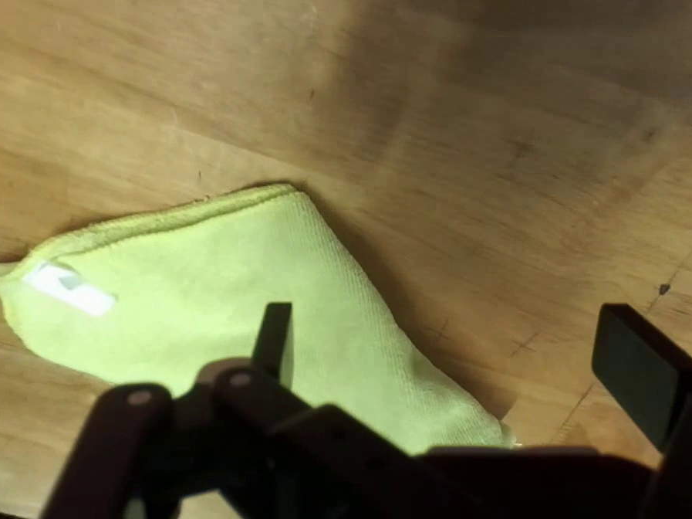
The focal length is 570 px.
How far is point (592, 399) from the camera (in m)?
0.309
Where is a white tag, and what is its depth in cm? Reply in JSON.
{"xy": [50, 278], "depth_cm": 26.0}
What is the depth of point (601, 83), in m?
0.230
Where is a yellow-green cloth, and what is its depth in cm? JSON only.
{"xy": [191, 262], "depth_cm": 25.7}
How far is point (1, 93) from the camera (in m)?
0.242
